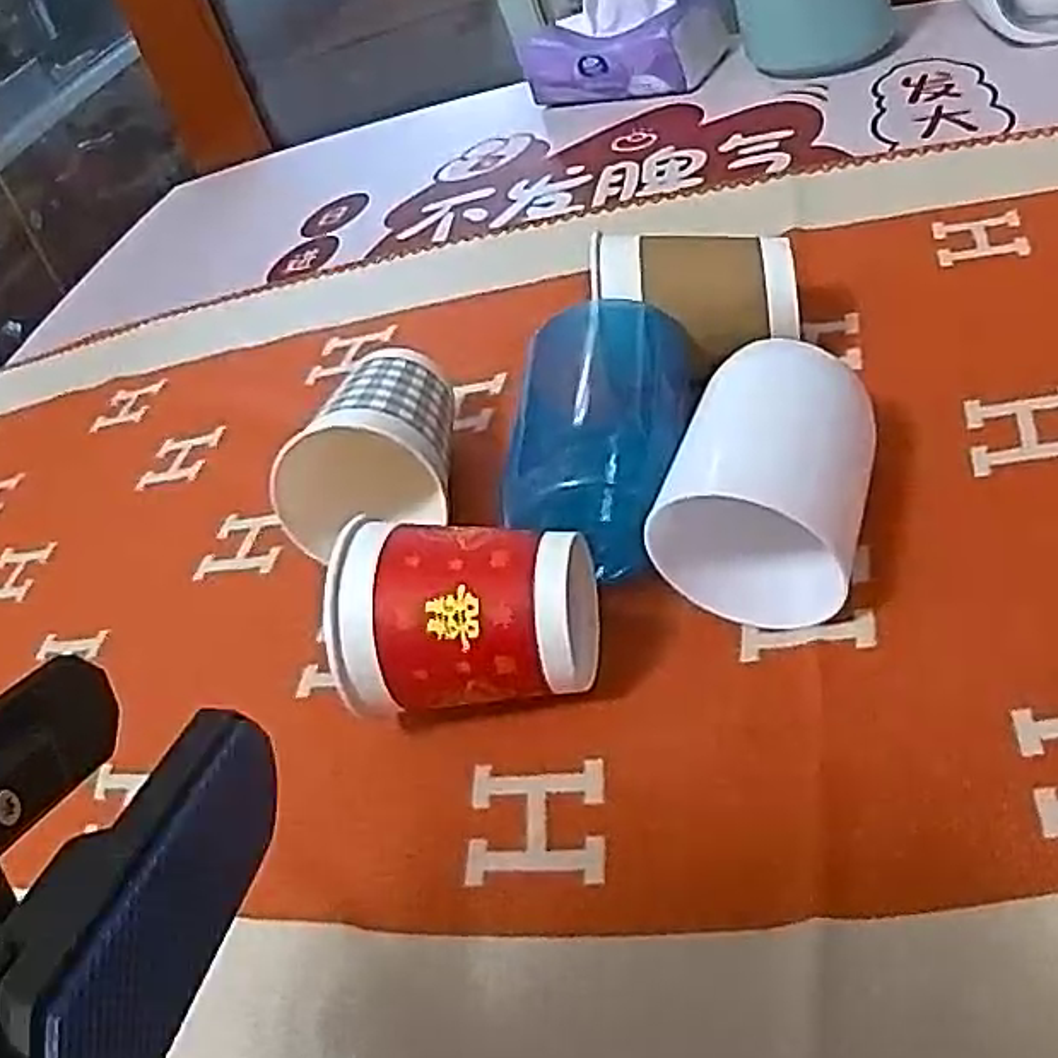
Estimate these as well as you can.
(1) Seen by the camera, which item is not farther right, the blue plastic cup seen at (609, 395) or the red cup seen at (438, 612)?
Solution: the red cup
(2) Which side of the red cup seen at (438, 612), right or left in the camera view, faces away from the white cup seen at (751, 535)?
Solution: left
(3) If you counted objects on each side of the photo's vertical midline, which side's count, right or left, would include the white cup seen at (751, 535)?
Solution: right
